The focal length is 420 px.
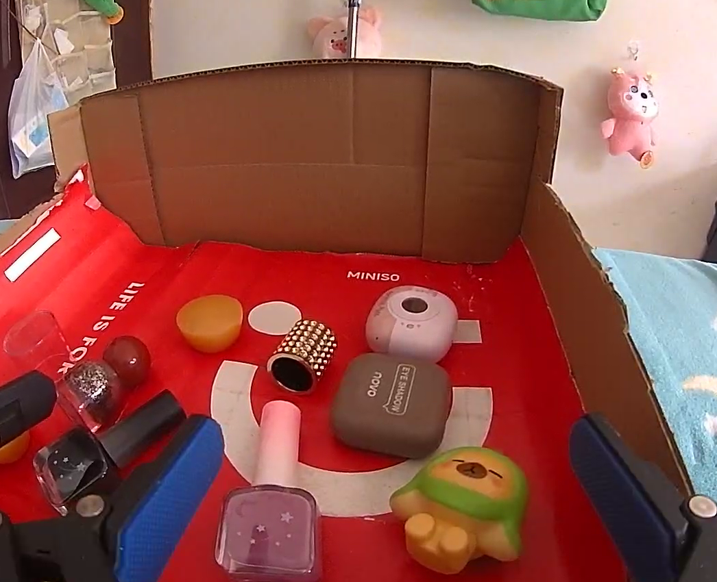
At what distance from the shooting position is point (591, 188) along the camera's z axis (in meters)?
1.017

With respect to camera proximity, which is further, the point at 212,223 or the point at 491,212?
the point at 212,223

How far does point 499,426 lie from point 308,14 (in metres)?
1.136

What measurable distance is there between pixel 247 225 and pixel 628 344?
0.263m

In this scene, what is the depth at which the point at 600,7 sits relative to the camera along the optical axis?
2.184 ft

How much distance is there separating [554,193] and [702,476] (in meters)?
0.171

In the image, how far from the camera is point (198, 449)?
3.77 inches

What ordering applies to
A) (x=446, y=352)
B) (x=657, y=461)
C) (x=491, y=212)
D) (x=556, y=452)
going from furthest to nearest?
1. (x=491, y=212)
2. (x=446, y=352)
3. (x=556, y=452)
4. (x=657, y=461)

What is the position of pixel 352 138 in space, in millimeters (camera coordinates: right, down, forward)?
(-5, -98, 258)

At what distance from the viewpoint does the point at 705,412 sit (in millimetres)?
168

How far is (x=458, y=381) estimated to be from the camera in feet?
0.664

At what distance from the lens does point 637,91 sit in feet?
2.521

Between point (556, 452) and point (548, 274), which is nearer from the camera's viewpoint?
point (556, 452)

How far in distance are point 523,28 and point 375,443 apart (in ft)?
3.490

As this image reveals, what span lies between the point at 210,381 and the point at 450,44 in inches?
40.27

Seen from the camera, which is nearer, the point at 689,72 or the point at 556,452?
the point at 556,452

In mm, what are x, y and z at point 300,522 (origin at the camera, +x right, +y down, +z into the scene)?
(-20, 75, 122)

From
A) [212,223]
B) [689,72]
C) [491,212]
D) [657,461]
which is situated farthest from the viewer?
[689,72]

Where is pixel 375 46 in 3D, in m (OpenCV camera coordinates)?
(0.032, -0.601, 0.909)

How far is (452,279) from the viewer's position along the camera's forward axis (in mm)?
275

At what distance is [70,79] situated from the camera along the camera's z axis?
30.40 inches

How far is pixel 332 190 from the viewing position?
279mm

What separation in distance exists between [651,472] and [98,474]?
180 millimetres
